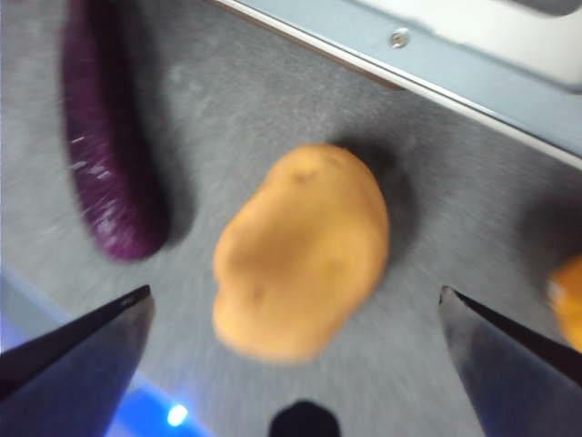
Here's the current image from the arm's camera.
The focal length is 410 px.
Please give the three-axis offset from the jaws to the eggplant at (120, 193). Measure in cm. Count left and up and forward as positive.
Answer:
(8.4, 1.2, 7.1)
how do i move the hand so it points straight at the potato at (302, 254), left/right and up/down
Measure in cm. Count left and up as positive.
Answer:
(-0.2, 0.6)
Could you work out how far sideways the hand needs to shift to line up with the yellow vegetable at (566, 278) (cm)? Count left as positive.
Answer:
-9.9
How far forward until the jaws are level with the yellow vegetable at (566, 278) (cm)?
Answer:
1.8
I'd like the distance from the camera to the potato at (302, 254). Measure in cm.
Answer:
14.8
